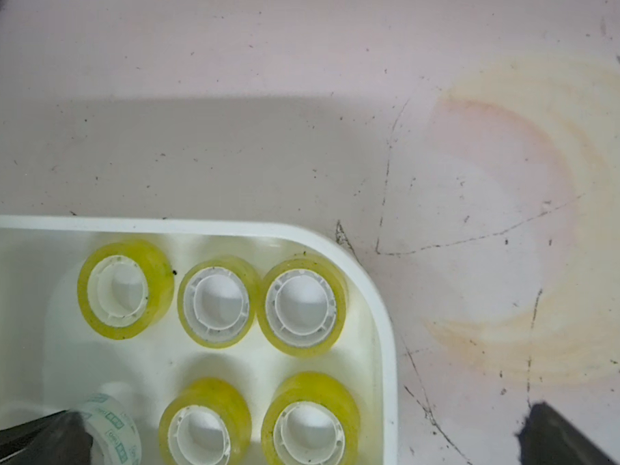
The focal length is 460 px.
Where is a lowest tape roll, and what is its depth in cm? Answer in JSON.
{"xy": [313, 420], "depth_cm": 24.6}
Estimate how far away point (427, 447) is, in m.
0.236
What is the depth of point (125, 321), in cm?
25.2
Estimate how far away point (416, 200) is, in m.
0.238
